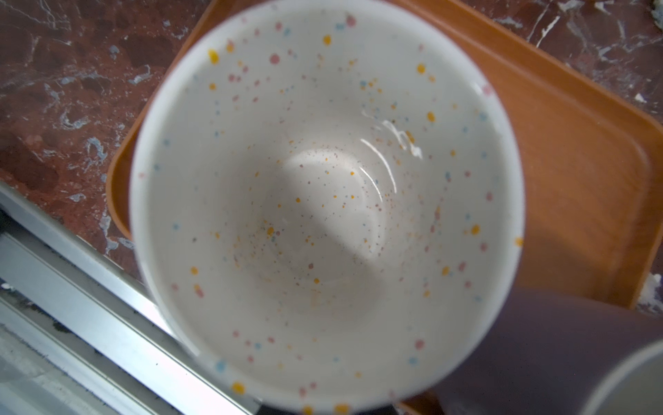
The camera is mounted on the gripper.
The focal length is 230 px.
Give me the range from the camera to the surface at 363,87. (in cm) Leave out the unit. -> 7.4
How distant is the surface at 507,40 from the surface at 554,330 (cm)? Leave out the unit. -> 16.5
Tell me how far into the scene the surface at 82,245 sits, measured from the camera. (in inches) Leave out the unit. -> 5.7
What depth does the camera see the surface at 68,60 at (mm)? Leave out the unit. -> 154
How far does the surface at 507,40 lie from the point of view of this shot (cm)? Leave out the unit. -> 15.3
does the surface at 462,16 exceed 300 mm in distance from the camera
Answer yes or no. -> No.
